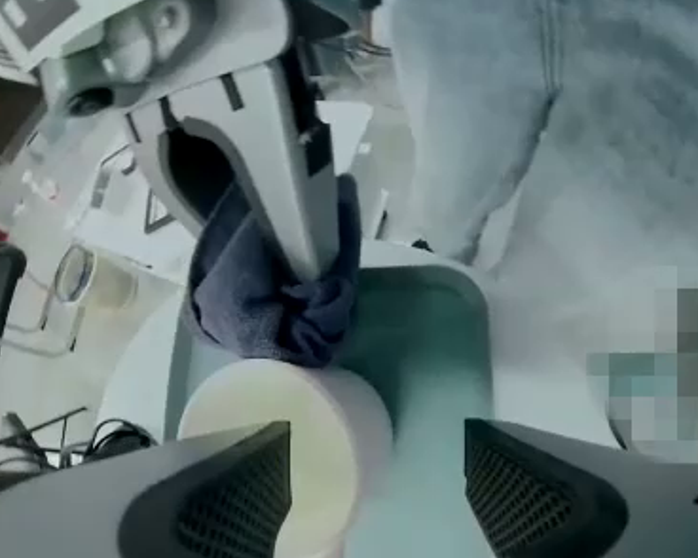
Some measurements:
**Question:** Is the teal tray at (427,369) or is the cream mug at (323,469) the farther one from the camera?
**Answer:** The teal tray is further.

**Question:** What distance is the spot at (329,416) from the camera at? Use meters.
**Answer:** 0.096 m from the camera.

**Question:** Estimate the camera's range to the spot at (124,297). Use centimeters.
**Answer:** It's 105.7 cm away.

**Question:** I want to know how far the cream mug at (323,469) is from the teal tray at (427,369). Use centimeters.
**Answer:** roughly 10.6 cm

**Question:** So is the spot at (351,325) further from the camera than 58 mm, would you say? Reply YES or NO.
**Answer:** YES

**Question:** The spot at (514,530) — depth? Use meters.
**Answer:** I'd estimate 0.042 m.

